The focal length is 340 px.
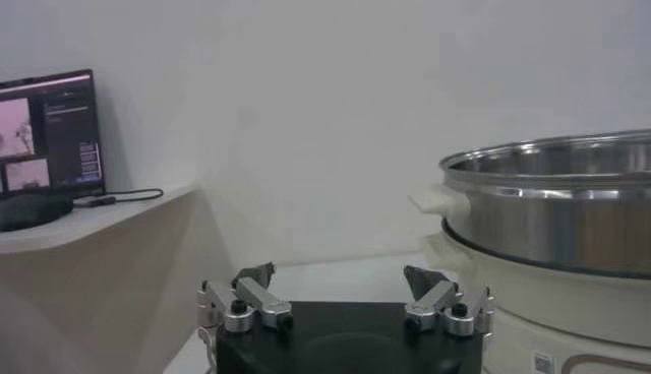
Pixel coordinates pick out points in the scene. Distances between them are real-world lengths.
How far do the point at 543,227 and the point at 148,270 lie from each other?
79.7 cm

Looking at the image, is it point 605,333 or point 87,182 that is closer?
point 605,333

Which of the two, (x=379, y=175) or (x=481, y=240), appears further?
(x=379, y=175)

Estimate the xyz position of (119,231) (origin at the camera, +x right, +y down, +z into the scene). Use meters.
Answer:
(-0.477, 0.098, 0.763)

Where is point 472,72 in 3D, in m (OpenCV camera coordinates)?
(0.274, -0.218, 0.626)

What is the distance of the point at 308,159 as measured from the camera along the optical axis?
27.08 inches

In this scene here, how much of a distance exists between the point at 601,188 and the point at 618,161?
247 millimetres

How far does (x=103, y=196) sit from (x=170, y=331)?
0.40 meters

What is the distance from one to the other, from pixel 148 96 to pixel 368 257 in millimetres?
582

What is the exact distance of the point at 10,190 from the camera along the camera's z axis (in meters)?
0.72

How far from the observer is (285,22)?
0.66 metres

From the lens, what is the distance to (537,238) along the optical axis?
0.27m

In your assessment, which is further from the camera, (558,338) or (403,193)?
(403,193)

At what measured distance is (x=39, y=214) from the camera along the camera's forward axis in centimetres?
44.8

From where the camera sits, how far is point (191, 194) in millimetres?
732

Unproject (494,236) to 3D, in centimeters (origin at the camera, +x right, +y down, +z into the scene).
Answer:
(14.8, 4.2, 29.4)

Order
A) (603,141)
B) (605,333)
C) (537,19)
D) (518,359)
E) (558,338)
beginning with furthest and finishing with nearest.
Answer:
(537,19) → (603,141) → (518,359) → (558,338) → (605,333)

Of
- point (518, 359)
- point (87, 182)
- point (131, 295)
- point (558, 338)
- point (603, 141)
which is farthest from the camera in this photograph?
point (131, 295)

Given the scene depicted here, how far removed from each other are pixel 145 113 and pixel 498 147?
2.260 ft

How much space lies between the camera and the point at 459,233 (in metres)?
0.34

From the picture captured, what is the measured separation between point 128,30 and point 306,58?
38.8 cm

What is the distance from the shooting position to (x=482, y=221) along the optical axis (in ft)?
0.99

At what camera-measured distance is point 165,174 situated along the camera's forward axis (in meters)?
0.73
